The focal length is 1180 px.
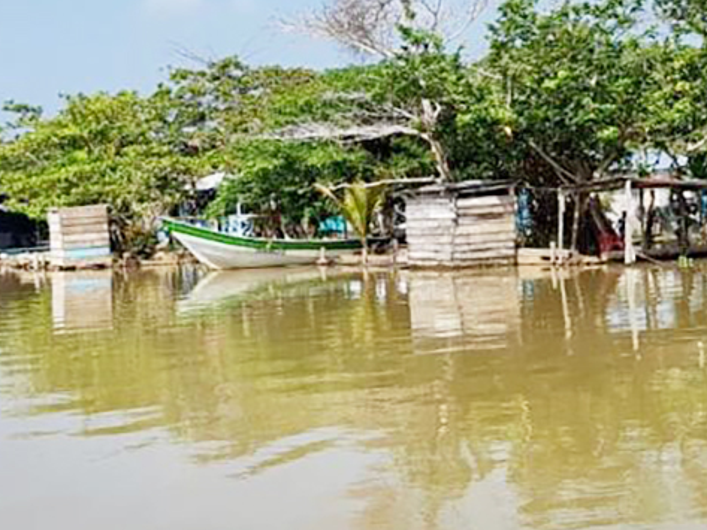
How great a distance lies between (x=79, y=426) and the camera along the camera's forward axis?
7.73 metres

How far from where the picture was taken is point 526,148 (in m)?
22.6

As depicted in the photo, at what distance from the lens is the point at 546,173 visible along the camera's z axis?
77.2ft

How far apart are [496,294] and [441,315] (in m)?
2.76

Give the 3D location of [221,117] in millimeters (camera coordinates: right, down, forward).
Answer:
(-3552, -4017, 32440)

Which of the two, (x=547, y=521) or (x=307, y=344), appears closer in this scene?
(x=547, y=521)

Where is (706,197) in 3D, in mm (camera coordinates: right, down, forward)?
(7526, -1436, 24791)

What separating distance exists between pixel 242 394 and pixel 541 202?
1653cm

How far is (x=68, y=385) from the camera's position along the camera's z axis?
9.56 m

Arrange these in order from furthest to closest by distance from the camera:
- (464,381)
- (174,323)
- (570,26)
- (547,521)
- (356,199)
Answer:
1. (356,199)
2. (570,26)
3. (174,323)
4. (464,381)
5. (547,521)

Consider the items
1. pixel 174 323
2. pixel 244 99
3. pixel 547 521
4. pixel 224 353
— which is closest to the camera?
pixel 547 521

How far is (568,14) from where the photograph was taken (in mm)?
20671

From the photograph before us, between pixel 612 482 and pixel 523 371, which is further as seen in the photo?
pixel 523 371

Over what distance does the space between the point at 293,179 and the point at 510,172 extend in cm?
533

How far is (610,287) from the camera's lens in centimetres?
1649

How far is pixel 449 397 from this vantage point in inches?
314

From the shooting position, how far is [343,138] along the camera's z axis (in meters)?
24.3

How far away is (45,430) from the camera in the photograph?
7645 millimetres

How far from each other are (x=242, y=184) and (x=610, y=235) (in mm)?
8395

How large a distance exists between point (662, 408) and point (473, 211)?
15054 millimetres

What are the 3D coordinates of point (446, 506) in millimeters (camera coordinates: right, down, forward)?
(421, 1096, 5294)

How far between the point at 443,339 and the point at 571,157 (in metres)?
12.3

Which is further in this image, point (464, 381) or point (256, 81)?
point (256, 81)
